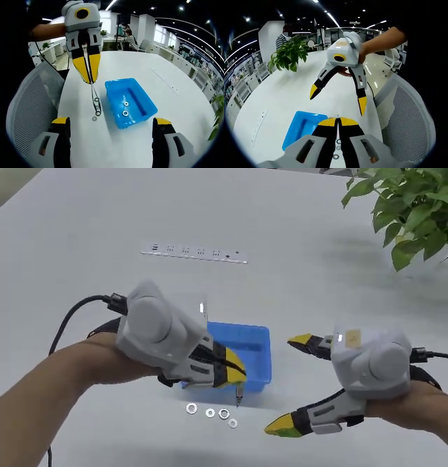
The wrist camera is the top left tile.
- Let me know the depth of the container at [140, 101].
Options: 13 centimeters | 25 centimeters
- 25 centimeters
- Let me know the depth of the tweezers at [95, 94].
Options: 120 centimeters | 28 centimeters | 58 centimeters | 14 centimeters
- 28 centimeters
- Let me know the depth of the spot at [51, 103].
Options: 90 centimeters | 44 centimeters | 184 centimeters | 22 centimeters
- 22 centimeters
- Let me know the depth of the spot at [108, 141].
Options: 10 centimeters | 16 centimeters
- 16 centimeters
- Let me know the depth of the spot at [157, 132].
Options: 3 centimeters | 6 centimeters
- 6 centimeters
- Let me know the depth of the spot at [120, 146].
Options: 9 centimeters | 15 centimeters | 25 centimeters | 43 centimeters
- 15 centimeters
- Quick one: depth of the spot at [76, 79]?
Options: 36 centimeters | 20 centimeters | 64 centimeters
- 36 centimeters
